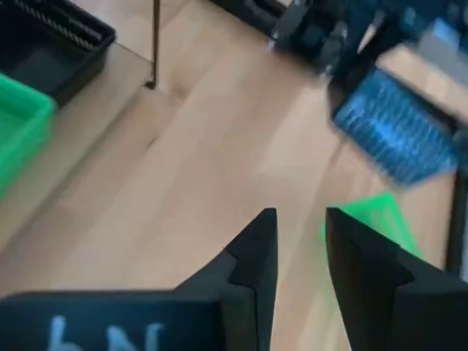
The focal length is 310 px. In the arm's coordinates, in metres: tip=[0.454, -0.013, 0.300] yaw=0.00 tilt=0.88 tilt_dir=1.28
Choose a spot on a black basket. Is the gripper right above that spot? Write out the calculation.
Black basket: pixel (40, 40)
Where the gripper would land: (197, 298)
Error right in the picture ~ -0.224 m
Error up in the picture ~ 0.273 m
Picture right, in the arm's axes = (cos(yaw), sin(yaw)) = (cos(0.00), sin(0.00)) = (1.000, 0.000)
Picture up, in the arm's axes = (-sin(yaw), cos(yaw)) = (0.000, 1.000)
Move = error right * picture right + error up * picture up = -0.224 * (1.000, 0.000) + 0.273 * (0.000, 1.000) = (-0.224, 0.273) m
Target = tip + move = (0.454, -0.013) + (-0.224, 0.273) = (0.230, 0.260) m
Length of the move = sqrt((-0.224)**2 + 0.273**2) = 0.353 m
Lined up (within 0.02 m)? 0.353 >= 0.02, so no
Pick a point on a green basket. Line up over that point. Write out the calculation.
Green basket: pixel (5, 110)
Where the gripper would land: (197, 298)
Error right in the picture ~ -0.222 m
Error up in the picture ~ 0.166 m
Picture right, in the arm's axes = (cos(yaw), sin(yaw)) = (cos(0.00), sin(0.00)) = (1.000, 0.000)
Picture up, in the arm's axes = (-sin(yaw), cos(yaw)) = (0.000, 1.000)
Move = error right * picture right + error up * picture up = -0.222 * (1.000, 0.000) + 0.166 * (0.000, 1.000) = (-0.222, 0.166) m
Target = tip + move = (0.454, -0.013) + (-0.222, 0.166) = (0.232, 0.153) m
Length of the move = sqrt((-0.222)**2 + 0.166**2) = 0.277 m
Lined up before moving (within 0.02 m)? 0.277 >= 0.02, so no
